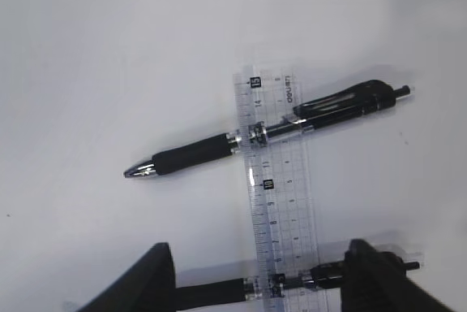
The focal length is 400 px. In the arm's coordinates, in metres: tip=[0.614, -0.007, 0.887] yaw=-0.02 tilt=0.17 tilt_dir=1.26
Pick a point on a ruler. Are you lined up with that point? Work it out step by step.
Ruler: at (276, 225)
Going straight down, the gripper lands at: (245, 173)
Error right in the picture ≈ 0.017 m
Error up in the picture ≈ -0.028 m
Picture right, in the arm's axes = (cos(yaw), sin(yaw)) = (cos(-0.02), sin(-0.02)) = (1.000, -0.020)
Picture up, in the arm's axes = (-sin(yaw), cos(yaw)) = (0.020, 1.000)
Move = error right · picture right + error up · picture up = 0.017 · (1.000, -0.020) + (-0.028) · (0.020, 1.000) = (0.016, -0.028) m
Target = tip + move = (0.614, -0.007) + (0.016, -0.028) = (0.630, -0.035) m
Length of the move = √(0.016² + (-0.028)²) = 0.032 m
Lined up (within 0.02 m)? 0.032 ≥ 0.02, so no
